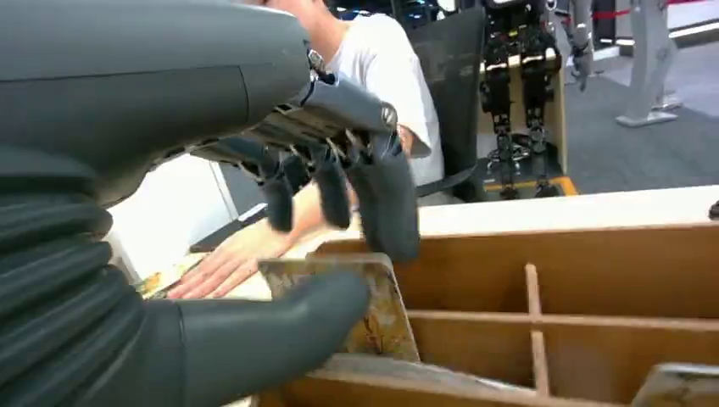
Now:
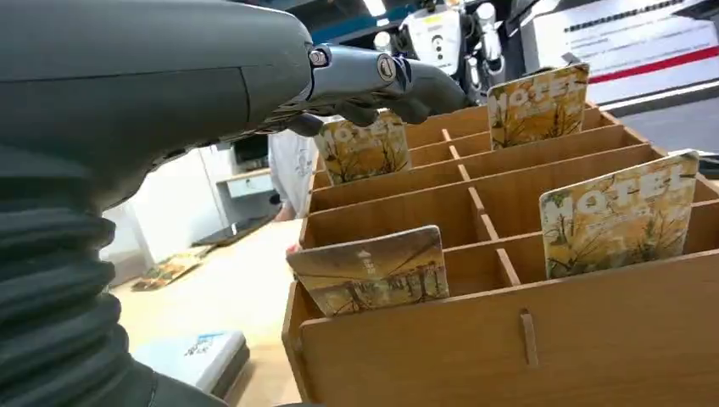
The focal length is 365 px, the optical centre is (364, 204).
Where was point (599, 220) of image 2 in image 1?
out of view
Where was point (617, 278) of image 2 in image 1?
out of view
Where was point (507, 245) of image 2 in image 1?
out of view
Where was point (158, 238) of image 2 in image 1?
[145, 246]
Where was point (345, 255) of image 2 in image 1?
moved
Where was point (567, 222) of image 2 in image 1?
out of view
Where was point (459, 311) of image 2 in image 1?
out of view
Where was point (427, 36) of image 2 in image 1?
out of view
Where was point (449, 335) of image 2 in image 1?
out of view
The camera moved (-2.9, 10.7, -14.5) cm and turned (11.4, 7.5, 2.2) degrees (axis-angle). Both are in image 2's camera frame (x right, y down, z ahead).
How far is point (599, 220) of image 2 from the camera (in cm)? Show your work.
Same point in image 1: out of view, so can't triangulate
Depth by eye ≈ 13.6 cm
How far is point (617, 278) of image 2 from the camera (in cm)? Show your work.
Same point in image 1: out of view, so can't triangulate
Depth by eye ≈ 14.1 cm
